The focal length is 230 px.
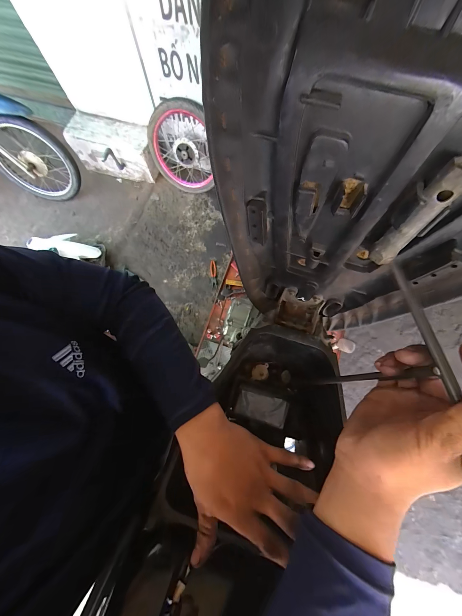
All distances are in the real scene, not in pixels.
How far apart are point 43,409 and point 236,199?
25.3 centimetres

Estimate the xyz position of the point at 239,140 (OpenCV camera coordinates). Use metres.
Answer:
(0.006, -0.131, 0.179)

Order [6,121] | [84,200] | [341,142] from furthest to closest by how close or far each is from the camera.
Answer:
[84,200] → [6,121] → [341,142]

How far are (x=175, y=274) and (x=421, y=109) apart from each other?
153.1 cm

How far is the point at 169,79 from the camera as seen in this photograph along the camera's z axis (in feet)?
4.067

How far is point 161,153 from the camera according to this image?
61.97 inches

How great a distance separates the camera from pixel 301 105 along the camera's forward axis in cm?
16.1

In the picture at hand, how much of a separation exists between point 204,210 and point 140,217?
0.462 metres

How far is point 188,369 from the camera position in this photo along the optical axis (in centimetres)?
31.8

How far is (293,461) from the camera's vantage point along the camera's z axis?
274 mm

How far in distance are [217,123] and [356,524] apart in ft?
1.012

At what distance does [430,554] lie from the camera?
1097 mm

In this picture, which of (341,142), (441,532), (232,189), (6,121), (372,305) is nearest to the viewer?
(341,142)

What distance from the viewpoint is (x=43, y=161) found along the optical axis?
1480 millimetres

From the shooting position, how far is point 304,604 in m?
0.160

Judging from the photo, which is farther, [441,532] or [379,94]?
[441,532]

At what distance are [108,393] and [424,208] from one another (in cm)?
35.7

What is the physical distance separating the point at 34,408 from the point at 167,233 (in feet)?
5.330

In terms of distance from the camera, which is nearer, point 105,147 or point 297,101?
point 297,101

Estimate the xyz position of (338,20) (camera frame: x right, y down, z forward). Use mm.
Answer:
(62, -166, 133)

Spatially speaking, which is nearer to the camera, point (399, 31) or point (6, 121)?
point (399, 31)

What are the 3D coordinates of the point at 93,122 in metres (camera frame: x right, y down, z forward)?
(-0.922, -1.244, 1.542)

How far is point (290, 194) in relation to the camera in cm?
22.8
